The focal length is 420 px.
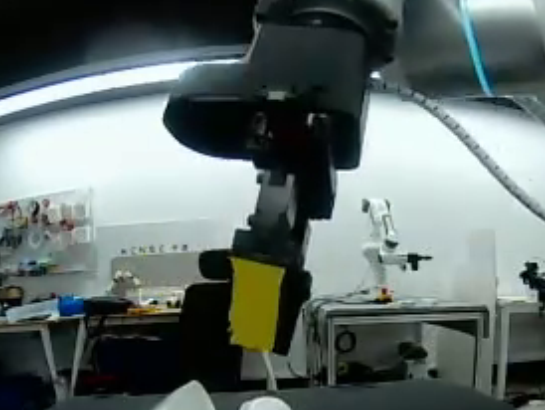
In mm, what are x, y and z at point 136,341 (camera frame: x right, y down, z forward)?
(-795, 755, 2241)

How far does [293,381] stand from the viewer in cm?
295.4

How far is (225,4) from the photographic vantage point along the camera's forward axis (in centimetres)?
291.7

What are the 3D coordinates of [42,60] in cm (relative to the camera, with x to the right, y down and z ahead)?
(-176.7, -128.8, 288.5)

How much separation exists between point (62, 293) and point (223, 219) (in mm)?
1388

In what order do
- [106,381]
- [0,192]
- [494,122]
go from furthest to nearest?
1. [494,122]
2. [0,192]
3. [106,381]

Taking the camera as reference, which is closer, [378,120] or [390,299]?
[390,299]

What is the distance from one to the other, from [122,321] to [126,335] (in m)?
0.13

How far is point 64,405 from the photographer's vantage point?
1.812ft

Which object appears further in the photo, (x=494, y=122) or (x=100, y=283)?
(x=494, y=122)

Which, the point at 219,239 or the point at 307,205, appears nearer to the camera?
the point at 307,205

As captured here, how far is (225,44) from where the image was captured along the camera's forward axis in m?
2.96

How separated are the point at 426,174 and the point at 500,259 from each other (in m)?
0.92

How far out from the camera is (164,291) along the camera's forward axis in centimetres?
290.9

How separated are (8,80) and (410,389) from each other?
3574mm

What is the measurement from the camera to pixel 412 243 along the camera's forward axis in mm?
3098

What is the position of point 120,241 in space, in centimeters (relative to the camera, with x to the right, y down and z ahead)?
(-115.2, 23.7, 305.7)

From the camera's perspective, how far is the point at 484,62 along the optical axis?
0.925 feet

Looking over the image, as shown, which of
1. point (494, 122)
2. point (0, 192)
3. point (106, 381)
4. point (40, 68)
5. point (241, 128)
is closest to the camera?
point (241, 128)

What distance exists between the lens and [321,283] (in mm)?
3009

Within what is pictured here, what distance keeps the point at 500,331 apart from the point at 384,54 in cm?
290.6

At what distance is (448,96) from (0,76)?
3622mm

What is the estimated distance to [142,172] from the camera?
319.7 centimetres
